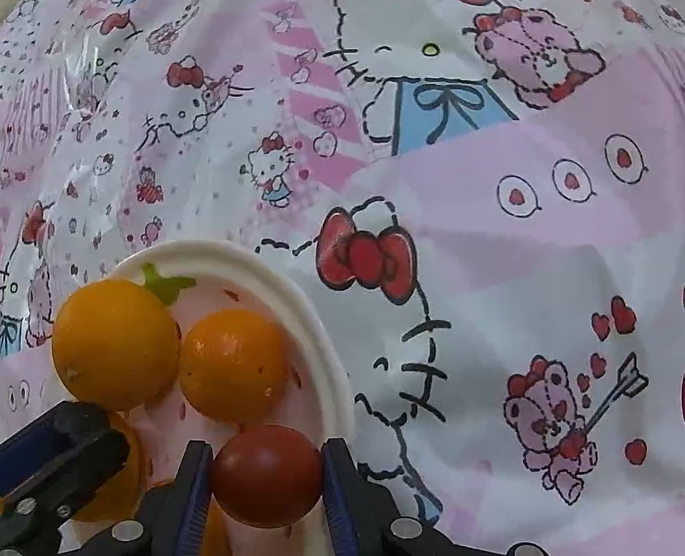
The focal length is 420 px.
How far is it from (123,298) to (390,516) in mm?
143

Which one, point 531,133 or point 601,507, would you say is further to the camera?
point 531,133

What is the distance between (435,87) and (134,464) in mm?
218

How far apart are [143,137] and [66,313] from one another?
0.119 meters

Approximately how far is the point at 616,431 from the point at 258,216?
165mm

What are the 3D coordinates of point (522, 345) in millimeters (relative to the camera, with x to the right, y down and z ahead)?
(56, 19, 119)

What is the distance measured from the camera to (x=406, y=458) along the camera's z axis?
126 millimetres

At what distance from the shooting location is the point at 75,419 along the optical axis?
0.423 ft

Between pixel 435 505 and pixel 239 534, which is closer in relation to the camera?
pixel 435 505

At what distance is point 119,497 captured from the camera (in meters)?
0.154

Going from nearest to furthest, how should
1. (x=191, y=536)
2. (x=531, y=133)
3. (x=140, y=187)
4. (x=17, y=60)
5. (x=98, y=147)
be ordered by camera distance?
(x=191, y=536), (x=531, y=133), (x=140, y=187), (x=98, y=147), (x=17, y=60)

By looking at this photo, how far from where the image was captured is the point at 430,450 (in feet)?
0.412

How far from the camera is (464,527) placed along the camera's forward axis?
0.112m

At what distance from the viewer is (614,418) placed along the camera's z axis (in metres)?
0.109

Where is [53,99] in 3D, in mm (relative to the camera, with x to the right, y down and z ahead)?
(-277, -200, 321)

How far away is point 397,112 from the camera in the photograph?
164 mm

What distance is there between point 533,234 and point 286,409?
11.0 cm

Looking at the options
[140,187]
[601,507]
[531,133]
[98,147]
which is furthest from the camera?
[98,147]

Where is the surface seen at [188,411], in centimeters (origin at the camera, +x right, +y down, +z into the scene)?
(-7.1, 6.2, 17.8)

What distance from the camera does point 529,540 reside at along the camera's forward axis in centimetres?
10.8

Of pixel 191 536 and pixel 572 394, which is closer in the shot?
pixel 191 536

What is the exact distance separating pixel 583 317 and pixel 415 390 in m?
0.060

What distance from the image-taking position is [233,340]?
0.140 meters
